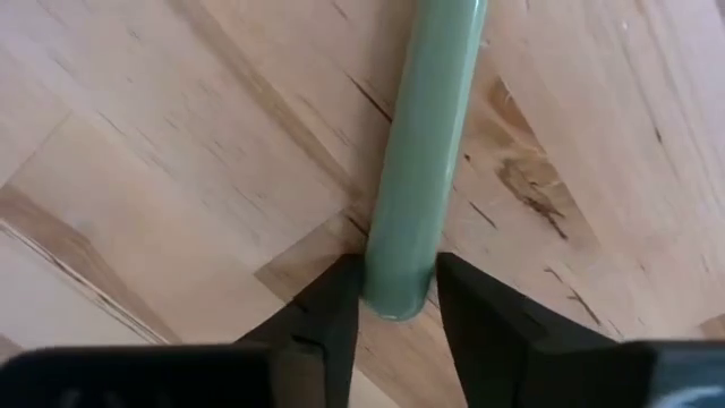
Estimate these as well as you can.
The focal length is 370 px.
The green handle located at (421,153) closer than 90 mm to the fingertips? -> yes
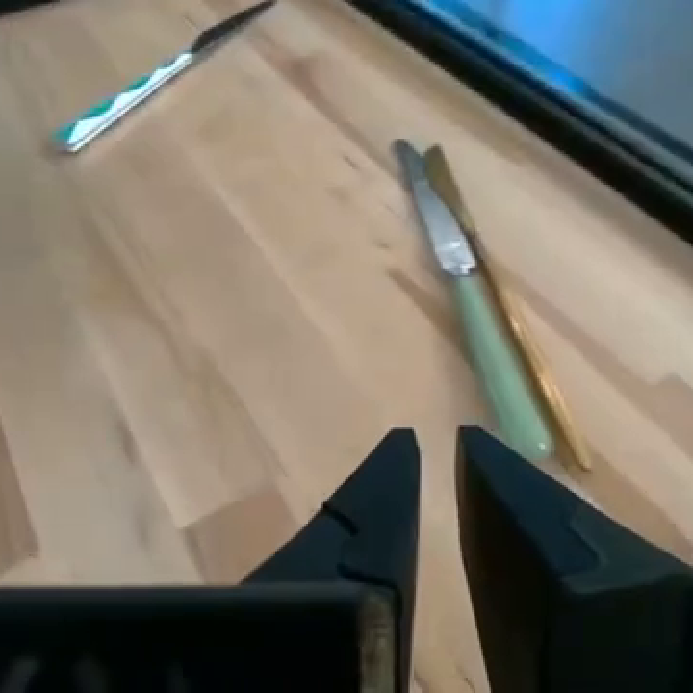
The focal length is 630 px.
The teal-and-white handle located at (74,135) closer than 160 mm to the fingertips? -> no
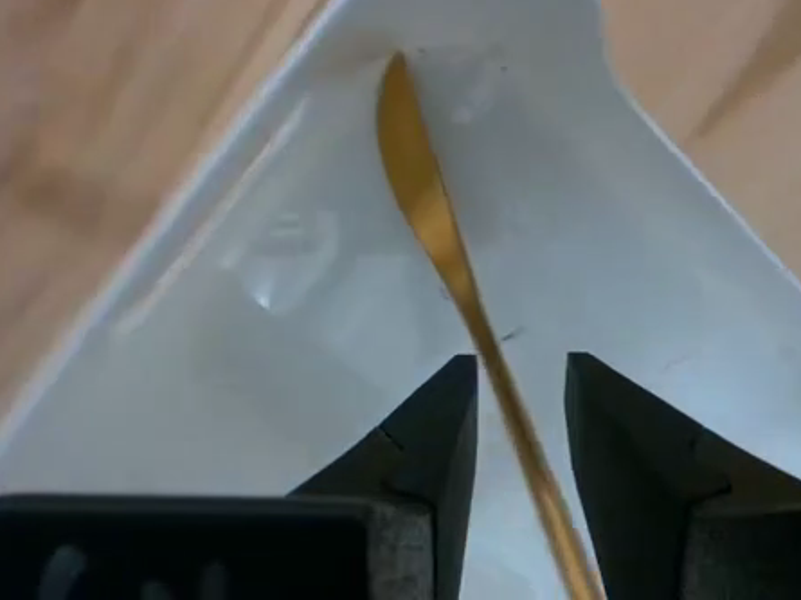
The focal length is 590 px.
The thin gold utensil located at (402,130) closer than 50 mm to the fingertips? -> no
